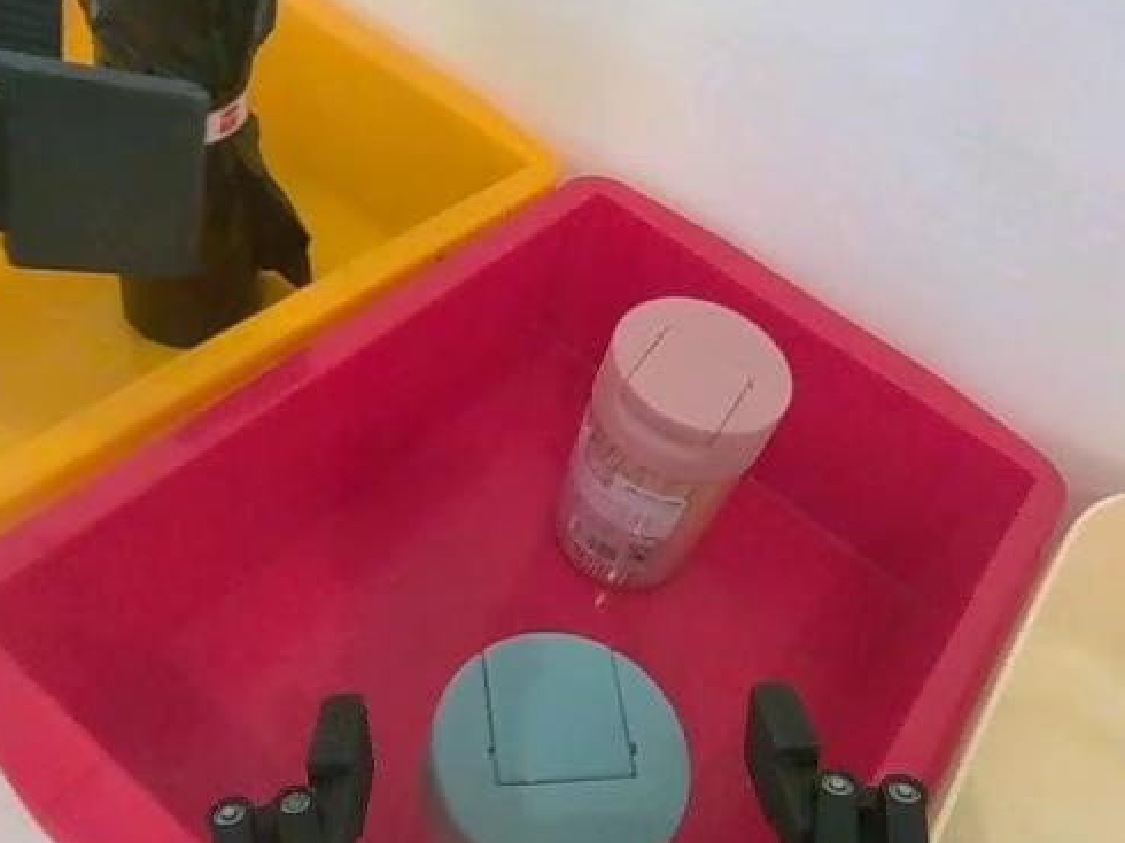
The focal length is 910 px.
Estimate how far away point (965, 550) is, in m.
0.277
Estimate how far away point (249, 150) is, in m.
0.260
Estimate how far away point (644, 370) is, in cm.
22.9
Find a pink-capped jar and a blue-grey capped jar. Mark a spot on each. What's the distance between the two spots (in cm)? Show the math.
Pink-capped jar: at (671, 439), depth ≈ 22.7 cm
Blue-grey capped jar: at (552, 763), depth ≈ 16.3 cm
Gap across the image ≈ 7.2 cm
Depth gap = 22.7 − 16.3 = 6.4 cm
Straight-line distance = √(gap across the image² + depth gap²) = √(7.2² + 6.4²) = 9.6 cm
